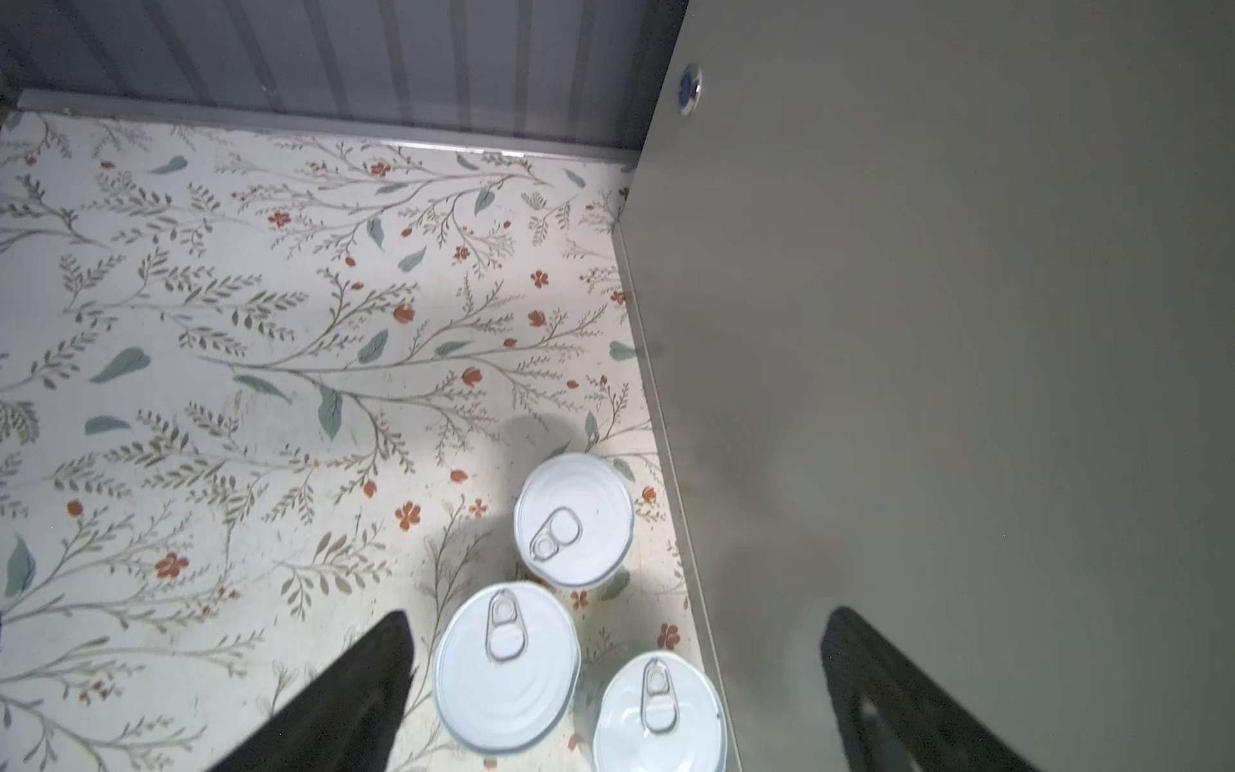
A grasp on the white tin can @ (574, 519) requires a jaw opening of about 0.073 m.
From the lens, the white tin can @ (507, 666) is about 0.228 m away.
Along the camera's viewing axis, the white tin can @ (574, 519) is 0.264 m out.
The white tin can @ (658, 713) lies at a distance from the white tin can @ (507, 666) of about 0.086 m.
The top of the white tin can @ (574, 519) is 0.061 m above the shelf.
